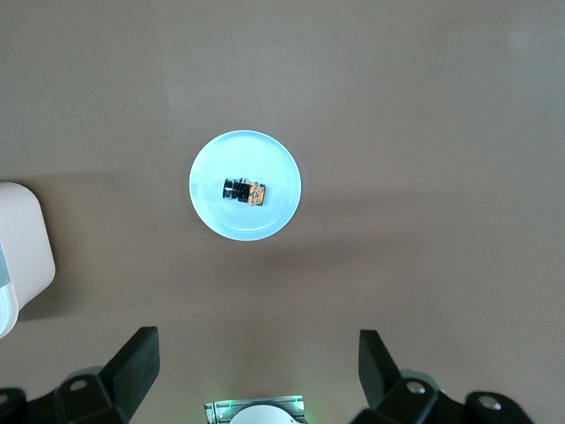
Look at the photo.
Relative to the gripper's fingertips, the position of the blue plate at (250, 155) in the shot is higher.
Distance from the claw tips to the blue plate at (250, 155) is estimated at 0.437m.
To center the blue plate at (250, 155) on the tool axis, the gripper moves 0.042m left and 0.109m up.
